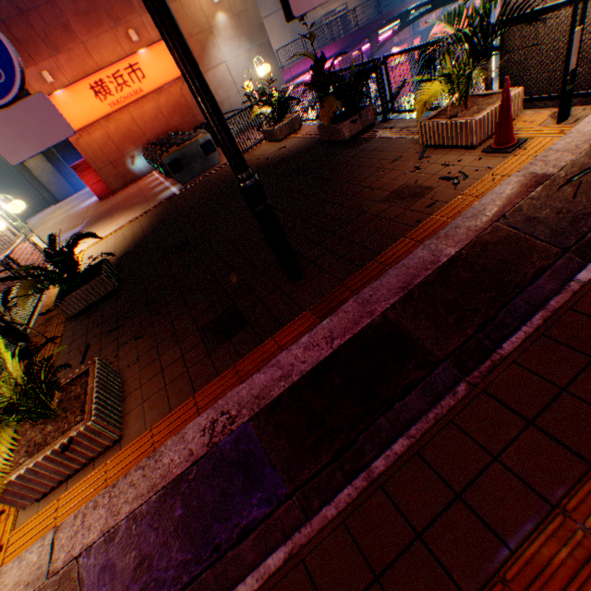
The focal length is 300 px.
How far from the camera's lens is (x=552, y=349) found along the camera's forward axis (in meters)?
2.25

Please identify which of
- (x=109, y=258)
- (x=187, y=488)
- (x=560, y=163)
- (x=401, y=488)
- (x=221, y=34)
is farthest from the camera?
(x=221, y=34)

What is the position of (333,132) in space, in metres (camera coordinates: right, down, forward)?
(0.92, -3.93, 7.12)

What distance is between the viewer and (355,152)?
21.1 feet

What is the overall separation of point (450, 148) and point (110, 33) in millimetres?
17520

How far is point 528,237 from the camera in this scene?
9.62 feet

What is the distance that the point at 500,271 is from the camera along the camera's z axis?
2.79 metres

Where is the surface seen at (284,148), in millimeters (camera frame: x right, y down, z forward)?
(-328, -4552, 9133)

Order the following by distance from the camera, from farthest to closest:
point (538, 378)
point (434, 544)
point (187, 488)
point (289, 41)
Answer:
point (289, 41)
point (187, 488)
point (538, 378)
point (434, 544)

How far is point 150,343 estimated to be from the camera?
417 cm

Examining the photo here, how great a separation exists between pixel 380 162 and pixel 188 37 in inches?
640

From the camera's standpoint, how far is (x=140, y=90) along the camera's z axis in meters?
15.1

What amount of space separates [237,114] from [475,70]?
7651mm

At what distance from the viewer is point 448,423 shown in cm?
217

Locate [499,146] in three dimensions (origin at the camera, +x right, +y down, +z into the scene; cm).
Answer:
(281, -206, 408)

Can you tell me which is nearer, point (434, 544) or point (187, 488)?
point (434, 544)

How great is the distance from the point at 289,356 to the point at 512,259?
2.34 meters

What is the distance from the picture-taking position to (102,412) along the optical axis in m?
2.94

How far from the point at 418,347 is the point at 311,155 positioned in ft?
21.0

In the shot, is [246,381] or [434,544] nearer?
[434,544]

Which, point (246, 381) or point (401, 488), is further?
point (246, 381)

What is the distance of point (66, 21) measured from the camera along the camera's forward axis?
1311 cm

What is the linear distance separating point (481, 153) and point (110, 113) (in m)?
17.5
